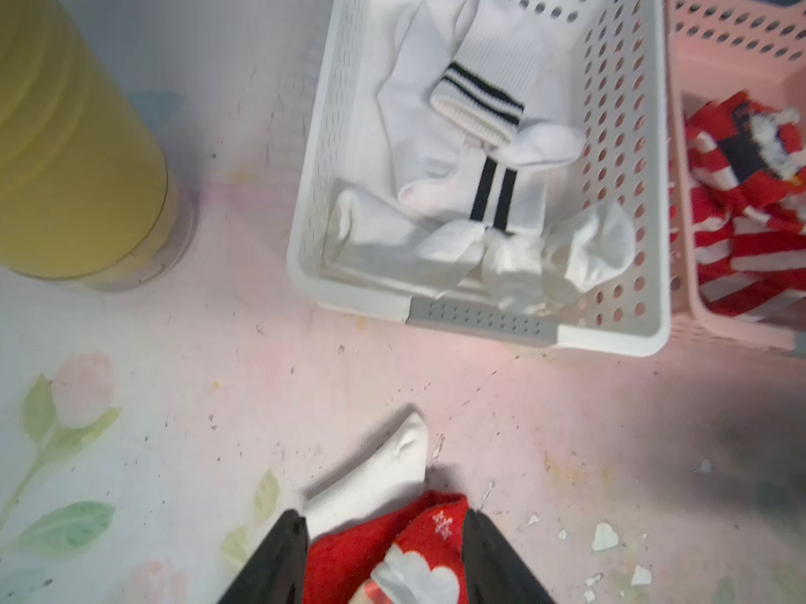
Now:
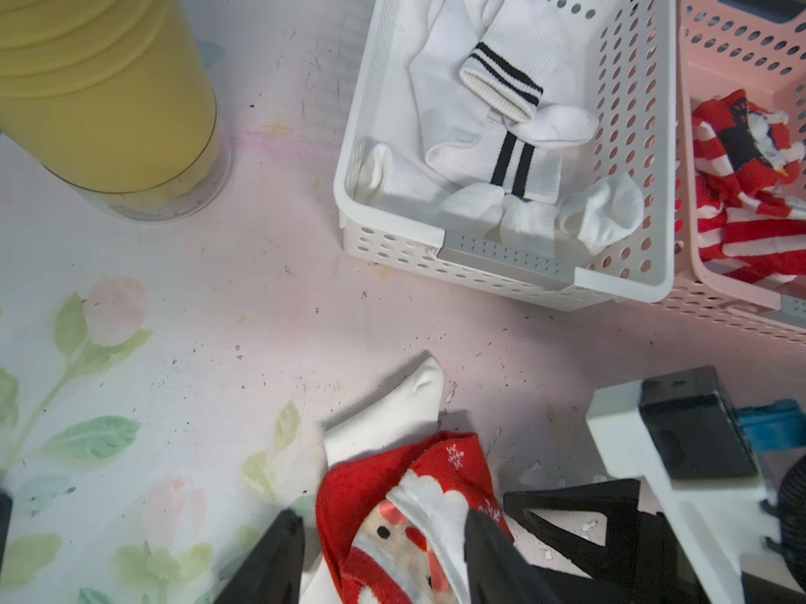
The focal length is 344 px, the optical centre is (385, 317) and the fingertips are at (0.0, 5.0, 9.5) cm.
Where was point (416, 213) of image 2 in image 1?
[388, 264]
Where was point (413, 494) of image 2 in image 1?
[399, 572]
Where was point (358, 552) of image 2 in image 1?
out of view
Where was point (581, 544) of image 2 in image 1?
out of view
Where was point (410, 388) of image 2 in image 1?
[393, 449]
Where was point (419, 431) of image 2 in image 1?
[405, 494]
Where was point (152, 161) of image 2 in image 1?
[99, 245]
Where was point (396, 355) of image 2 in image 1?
[379, 410]
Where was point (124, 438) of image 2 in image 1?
[99, 523]
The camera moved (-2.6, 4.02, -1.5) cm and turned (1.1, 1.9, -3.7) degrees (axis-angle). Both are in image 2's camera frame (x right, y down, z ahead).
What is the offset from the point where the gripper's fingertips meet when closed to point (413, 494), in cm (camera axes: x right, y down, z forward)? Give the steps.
Match in image 1: (399, 572)
Lens distortion: small
With the camera's turn undone = (399, 572) rotated by (-1.1, -1.9, 3.7) degrees = (371, 582)
Disparity in y = 582 - 494 = 88 px
Pixels from centre = 582 - 317 = 265 px
Depth = (focal length · move down - pixels from centre · move ahead) / disparity = (344 · 4.02 - 265 · (-1.5)) / 88 = (1382.88 - (-397.5)) / 88 = 1780.38 / 88 = 20.2 cm
Right of the camera ≈ 1.7 cm
Down from the camera ≈ 9.6 cm
From the fingertips = (right, down, depth) - fingertips = (1.7, 9.6, 20.2) - (0.0, 5.0, 9.5) = (1.7, 4.6, 10.7) cm
Is that point where the fingertips would close? no
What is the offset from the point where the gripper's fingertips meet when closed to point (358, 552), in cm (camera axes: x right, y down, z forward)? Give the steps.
Match in image 1: out of view, so can't triangulate
Depth ≈ 20.0 cm
Right of the camera ≈ -1.5 cm
Down from the camera ≈ 12.7 cm
From the fingertips = (right, down, depth) - fingertips = (-1.5, 12.7, 20.0) - (0.0, 5.0, 9.5) = (-1.5, 7.7, 10.5) cm
Is that point where the fingertips would close? no
